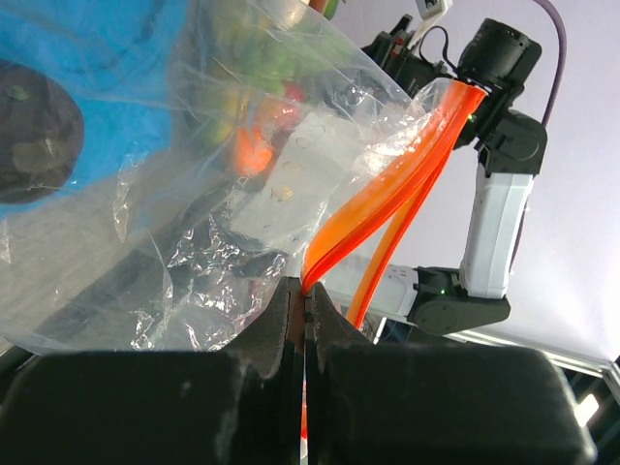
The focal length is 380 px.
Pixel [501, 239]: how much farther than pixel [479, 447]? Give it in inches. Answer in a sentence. Along the optical axis, pixel [501, 239] is offset behind pixel [479, 447] by 18.4 inches.
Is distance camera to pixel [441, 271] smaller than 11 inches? no
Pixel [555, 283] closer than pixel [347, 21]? no
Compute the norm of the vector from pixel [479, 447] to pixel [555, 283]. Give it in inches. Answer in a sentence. The segment joining pixel [479, 447] and pixel [555, 283] has a length of 39.7 inches.
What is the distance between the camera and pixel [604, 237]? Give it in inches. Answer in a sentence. In this image, the depth of pixel [604, 237] is roughly 31.4 inches.
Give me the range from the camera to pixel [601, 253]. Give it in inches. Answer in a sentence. Pixel [601, 253] is at a depth of 32.1 inches.
